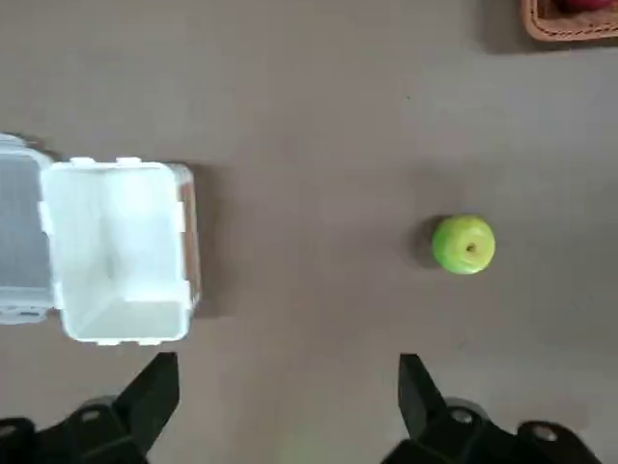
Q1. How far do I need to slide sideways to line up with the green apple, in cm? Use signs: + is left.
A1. -20.3

